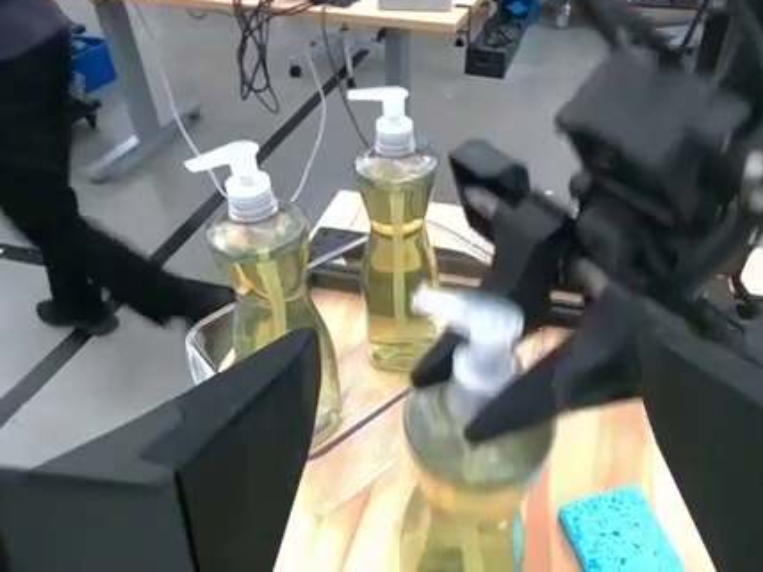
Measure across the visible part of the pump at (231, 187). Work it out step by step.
Actual span ≈ 4.4 cm
Edges: (219, 149), (243, 221)
Apparent span = √((243 − 219)² + (221 − 149)²) = 76 px
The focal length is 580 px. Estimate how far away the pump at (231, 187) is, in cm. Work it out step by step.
Depth = focal length × actual span ÷ apparent span = 580 × 4.4 ÷ 76 = 33.6 cm
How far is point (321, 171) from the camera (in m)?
2.45
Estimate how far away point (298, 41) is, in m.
3.42
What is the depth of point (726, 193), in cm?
20.0
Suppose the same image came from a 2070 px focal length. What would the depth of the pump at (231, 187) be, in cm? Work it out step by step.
Depth = focal length × actual span ÷ apparent span = 2070 × 4.4 ÷ 76 = 119.8 cm
